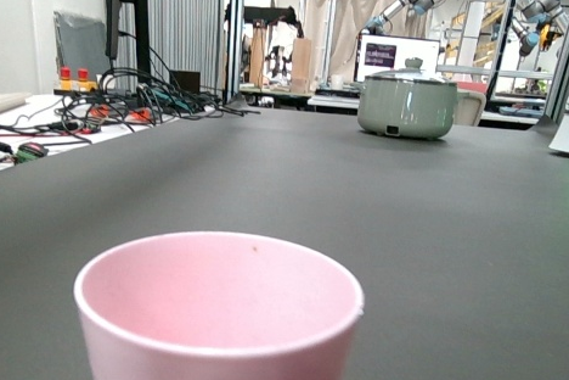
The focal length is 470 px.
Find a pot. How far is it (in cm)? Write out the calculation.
Pixel: (407, 102)
Edges: (361, 95), (456, 101)
Size in the image = √((456 − 361)² + (101 − 95)²) = 95 px
Physical size ≈ 23.3 cm
Distance from the camera = focal length × physical size / size in the image = 470 × 23.3 / 95 = 115.3 cm
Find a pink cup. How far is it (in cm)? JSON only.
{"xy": [218, 334], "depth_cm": 16.4}
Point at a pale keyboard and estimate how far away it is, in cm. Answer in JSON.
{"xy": [16, 100], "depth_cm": 128.3}
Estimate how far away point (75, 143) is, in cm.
80.3
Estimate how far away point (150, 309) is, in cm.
14.9
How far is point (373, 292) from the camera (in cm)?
32.0
